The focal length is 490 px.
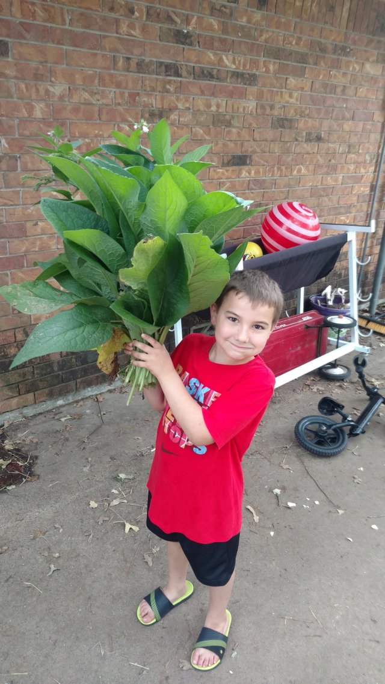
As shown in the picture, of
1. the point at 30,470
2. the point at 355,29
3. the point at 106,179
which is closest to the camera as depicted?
the point at 106,179

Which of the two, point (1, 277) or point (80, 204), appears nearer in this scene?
point (80, 204)

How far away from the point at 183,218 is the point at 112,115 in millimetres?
2537

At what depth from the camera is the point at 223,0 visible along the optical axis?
3.79 meters

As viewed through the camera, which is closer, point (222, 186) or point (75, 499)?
point (75, 499)

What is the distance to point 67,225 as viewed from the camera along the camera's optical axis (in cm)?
127

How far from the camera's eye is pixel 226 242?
4488 mm

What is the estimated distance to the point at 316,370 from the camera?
468cm

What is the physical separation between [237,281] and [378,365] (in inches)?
147

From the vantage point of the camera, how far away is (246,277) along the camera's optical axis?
1.59 m

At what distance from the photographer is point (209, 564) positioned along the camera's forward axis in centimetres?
183

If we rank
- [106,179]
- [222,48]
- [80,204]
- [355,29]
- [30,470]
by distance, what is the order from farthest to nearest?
1. [355,29]
2. [222,48]
3. [30,470]
4. [80,204]
5. [106,179]

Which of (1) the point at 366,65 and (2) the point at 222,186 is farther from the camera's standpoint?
(1) the point at 366,65

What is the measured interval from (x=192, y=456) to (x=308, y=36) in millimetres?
4490

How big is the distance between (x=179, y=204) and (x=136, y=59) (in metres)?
2.81

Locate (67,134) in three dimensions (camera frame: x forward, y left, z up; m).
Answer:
(3.21, 0.82, 1.37)

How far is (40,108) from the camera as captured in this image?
3031 mm

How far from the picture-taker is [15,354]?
3.37 metres

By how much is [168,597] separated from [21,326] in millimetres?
2015

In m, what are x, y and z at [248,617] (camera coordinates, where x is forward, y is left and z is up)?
(2.21, -0.25, -1.25)

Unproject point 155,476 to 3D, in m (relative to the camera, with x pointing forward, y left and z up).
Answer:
(1.88, 0.14, -0.52)

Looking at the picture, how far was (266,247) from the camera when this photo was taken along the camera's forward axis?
413cm

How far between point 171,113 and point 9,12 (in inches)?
51.0
